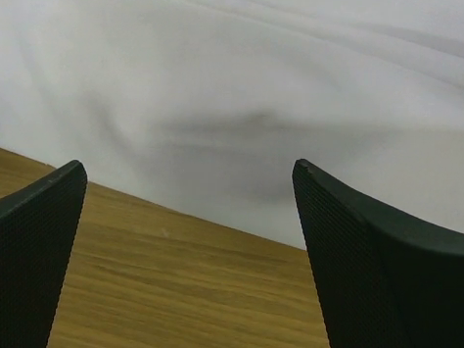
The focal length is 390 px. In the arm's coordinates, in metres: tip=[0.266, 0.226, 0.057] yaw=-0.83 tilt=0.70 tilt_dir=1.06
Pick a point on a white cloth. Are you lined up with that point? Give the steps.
White cloth: pixel (187, 38)
Spot straight below the gripper: (213, 140)
Offset right in the picture ≈ -0.011 m
Offset up in the picture ≈ 0.050 m
Picture right, in the arm's axes = (cos(yaw), sin(yaw)) = (cos(-0.83), sin(-0.83)) = (0.675, -0.738)
Picture up, in the arm's axes = (-sin(yaw), cos(yaw)) = (0.738, 0.675)
Move = offset right × picture right + offset up × picture up = -0.011 × (0.675, -0.738) + 0.050 × (0.738, 0.675) = (0.029, 0.042) m
Goal = tip + move = (0.266, 0.226) + (0.029, 0.042) = (0.295, 0.268) m
Length of the move = √(0.029² + 0.042²) = 0.051 m
Lined up (within 0.02 m)? 0.051 ≥ 0.02, so no
